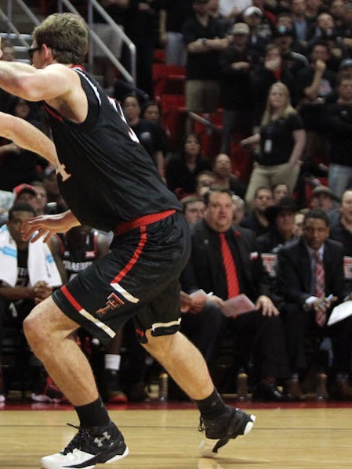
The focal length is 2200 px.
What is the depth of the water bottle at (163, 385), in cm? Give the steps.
Edge pixels: (163, 372), (162, 402)
Actual size ≈ 24.6 cm
Size in the image = sqrt((163 - 162)^2 + (402 - 372)^2) = 30 px
Depth = focal length * actual size / size in the image = 2200 * 24.6 / 30 = 1804.0 cm
